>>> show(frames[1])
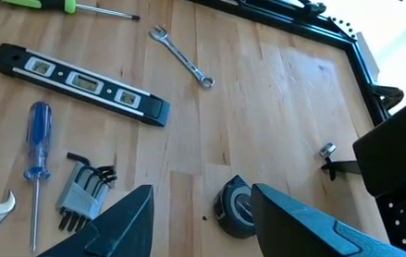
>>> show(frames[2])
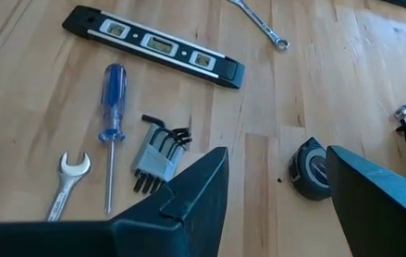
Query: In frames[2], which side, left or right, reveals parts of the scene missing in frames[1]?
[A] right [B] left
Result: B
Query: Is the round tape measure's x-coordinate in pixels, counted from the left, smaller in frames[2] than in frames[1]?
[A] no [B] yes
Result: A
